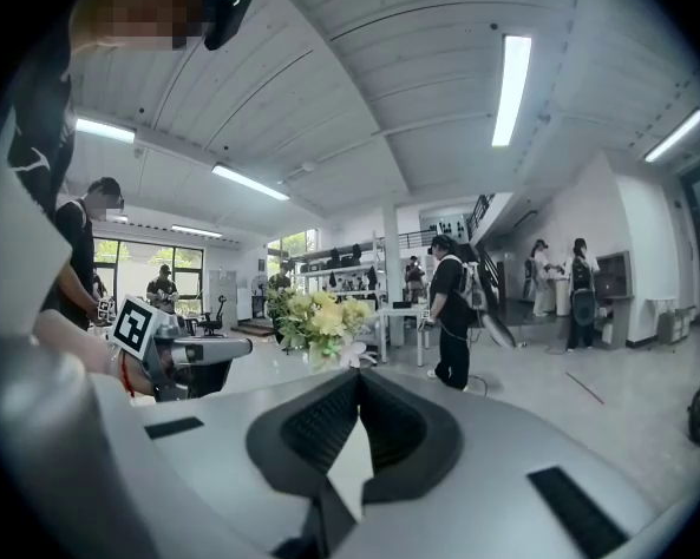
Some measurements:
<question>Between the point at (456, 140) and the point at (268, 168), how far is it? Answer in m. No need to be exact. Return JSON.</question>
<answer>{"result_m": 2.8}</answer>
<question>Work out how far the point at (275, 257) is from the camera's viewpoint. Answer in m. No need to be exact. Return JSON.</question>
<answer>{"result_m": 5.6}</answer>
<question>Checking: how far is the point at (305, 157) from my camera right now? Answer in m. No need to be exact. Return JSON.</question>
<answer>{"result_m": 2.3}</answer>
